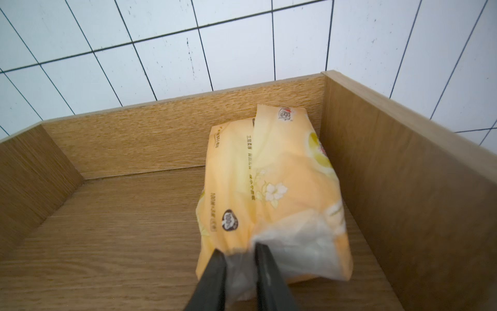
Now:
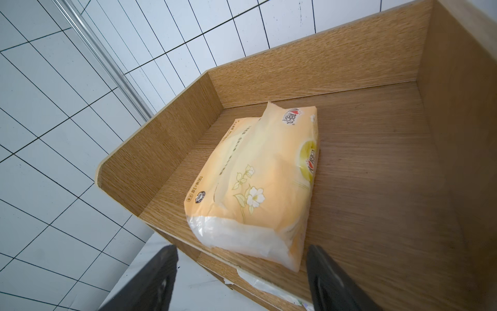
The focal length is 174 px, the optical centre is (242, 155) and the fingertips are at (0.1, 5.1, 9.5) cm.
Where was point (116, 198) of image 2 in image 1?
out of view
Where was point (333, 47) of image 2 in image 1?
[235, 111]
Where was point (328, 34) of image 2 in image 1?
[227, 95]
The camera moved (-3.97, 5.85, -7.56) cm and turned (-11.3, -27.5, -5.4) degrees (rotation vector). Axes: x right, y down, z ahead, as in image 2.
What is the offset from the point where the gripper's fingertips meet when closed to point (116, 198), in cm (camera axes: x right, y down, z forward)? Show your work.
Same point in image 1: out of view, so can't triangulate
Estimated depth ≈ 22.0 cm
Right of the camera ≈ -16.0 cm
Down from the camera ≈ 5.1 cm
Offset = (right, down, depth) - fingertips = (-16.0, 5.1, 22.0) - (0.1, 5.1, 9.5) = (-16.1, 0.0, 12.5) cm
Is that point where the fingertips would close? no
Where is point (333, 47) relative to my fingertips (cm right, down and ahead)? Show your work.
Same point in image 1: (235, 111)
Lens distortion: small, but non-square pixels can throw off triangulation
Estimated depth ≈ 22.4 cm
Right of the camera ≈ 11.7 cm
Down from the camera ≈ -13.0 cm
Offset = (right, down, depth) - fingertips = (11.7, -13.0, 22.4) - (0.1, 5.1, 9.5) = (11.6, -18.1, 12.9) cm
Is that point where the fingertips would close? no
